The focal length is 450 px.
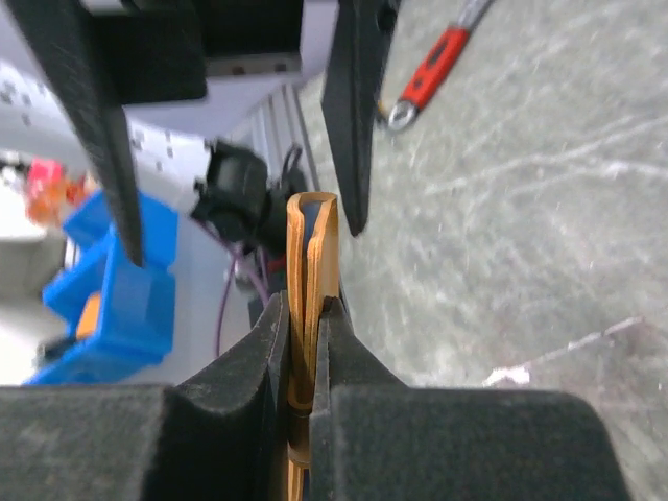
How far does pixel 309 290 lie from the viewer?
0.116 meters

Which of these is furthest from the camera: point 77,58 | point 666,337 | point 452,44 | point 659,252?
point 452,44

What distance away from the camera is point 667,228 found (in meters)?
0.316

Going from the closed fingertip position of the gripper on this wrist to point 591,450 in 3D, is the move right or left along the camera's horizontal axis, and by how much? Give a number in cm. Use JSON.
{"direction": "right", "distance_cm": 2.5}

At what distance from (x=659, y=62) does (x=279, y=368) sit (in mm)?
429

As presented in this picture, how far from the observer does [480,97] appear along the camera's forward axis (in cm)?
46.8

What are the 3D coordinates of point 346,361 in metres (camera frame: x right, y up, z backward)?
(0.002, -0.022, -0.089)

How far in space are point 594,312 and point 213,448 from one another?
1.131 ft

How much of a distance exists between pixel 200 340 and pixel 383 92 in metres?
0.399

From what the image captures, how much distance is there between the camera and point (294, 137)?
2.136 ft

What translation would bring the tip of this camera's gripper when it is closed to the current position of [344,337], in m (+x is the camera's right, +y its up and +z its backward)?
(0.010, -0.002, 0.045)

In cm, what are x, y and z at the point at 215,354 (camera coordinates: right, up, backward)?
(-14.9, -13.0, -56.6)

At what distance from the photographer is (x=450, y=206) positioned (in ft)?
1.437

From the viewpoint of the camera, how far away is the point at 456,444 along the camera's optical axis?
1.21 inches

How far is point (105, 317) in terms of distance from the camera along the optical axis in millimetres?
558

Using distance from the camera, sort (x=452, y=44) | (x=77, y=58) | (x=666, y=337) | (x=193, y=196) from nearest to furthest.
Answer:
(x=77, y=58) < (x=666, y=337) < (x=193, y=196) < (x=452, y=44)

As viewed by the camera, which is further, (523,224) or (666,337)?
(523,224)

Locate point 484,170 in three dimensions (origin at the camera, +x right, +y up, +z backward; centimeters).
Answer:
(14.2, 7.5, -42.9)

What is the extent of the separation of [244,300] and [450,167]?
0.964 feet

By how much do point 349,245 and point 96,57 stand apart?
37.0cm

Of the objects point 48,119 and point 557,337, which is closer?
point 557,337

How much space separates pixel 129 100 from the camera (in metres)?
0.194

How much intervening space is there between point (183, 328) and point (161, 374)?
2.68 inches

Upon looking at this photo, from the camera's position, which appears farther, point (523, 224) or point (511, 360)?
point (523, 224)

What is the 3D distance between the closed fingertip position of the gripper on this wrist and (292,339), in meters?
0.047

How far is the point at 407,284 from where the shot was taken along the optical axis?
0.432 metres

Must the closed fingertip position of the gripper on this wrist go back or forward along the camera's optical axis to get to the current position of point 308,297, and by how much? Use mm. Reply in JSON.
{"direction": "back", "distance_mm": 33}
